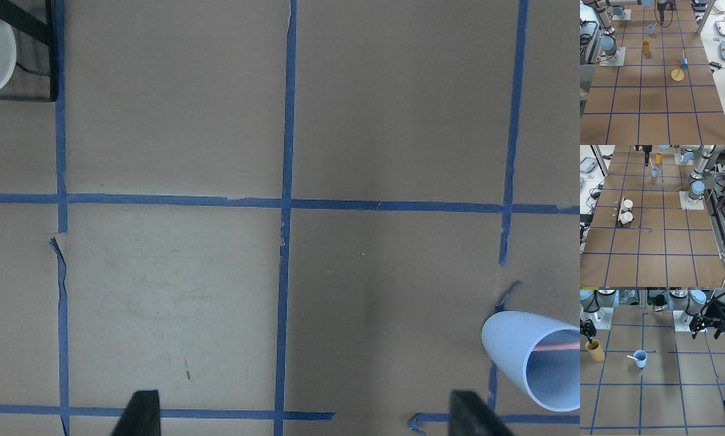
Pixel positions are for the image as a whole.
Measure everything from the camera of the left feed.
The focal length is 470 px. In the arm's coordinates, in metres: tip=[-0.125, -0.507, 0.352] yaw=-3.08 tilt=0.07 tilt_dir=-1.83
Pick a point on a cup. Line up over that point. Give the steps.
Cup: pixel (539, 360)
Where the gripper would land: (271, 267)
Offset right in the picture ≈ 0.280 m
Offset up in the picture ≈ -0.101 m
Picture right, in the arm's axes = (cos(yaw), sin(yaw)) = (cos(-3.08), sin(-3.08)) = (-0.998, -0.062)
Picture up, in the arm's axes = (-sin(yaw), cos(yaw)) = (0.062, -0.998)
Move = offset right · picture right + offset up · picture up = 0.280 · (-0.998, -0.062) + (-0.101) · (0.062, -0.998) = (-0.286, 0.083) m
Target = tip + move = (-0.125, -0.507) + (-0.286, 0.083) = (-0.411, -0.424) m
Distance to move = √((-0.286)² + 0.083²) = 0.298 m
Already lined up (within 0.02 m)? 0.298 ≥ 0.02, so no
